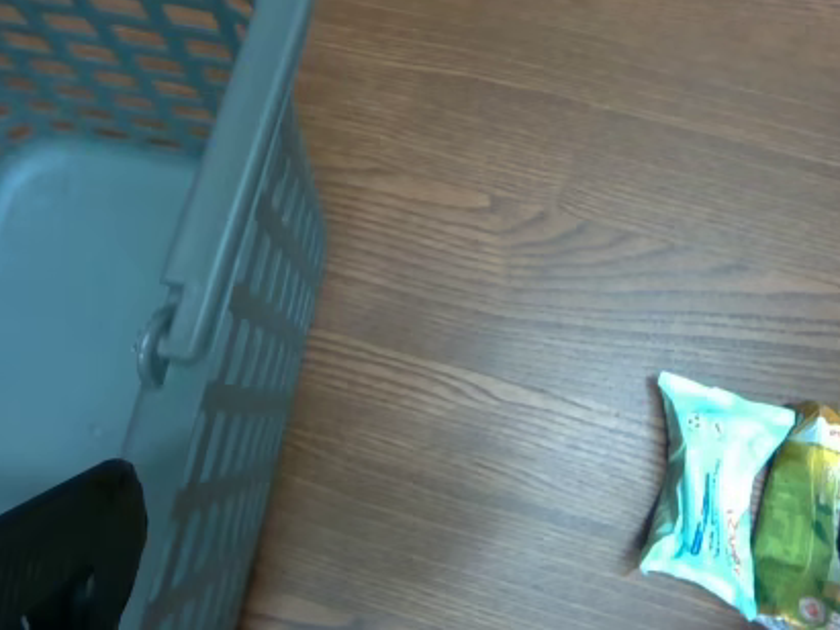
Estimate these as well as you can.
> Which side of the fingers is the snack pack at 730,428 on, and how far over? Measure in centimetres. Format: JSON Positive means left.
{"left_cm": -15.6}
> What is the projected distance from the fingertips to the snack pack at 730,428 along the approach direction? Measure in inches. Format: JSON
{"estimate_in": 10.1}
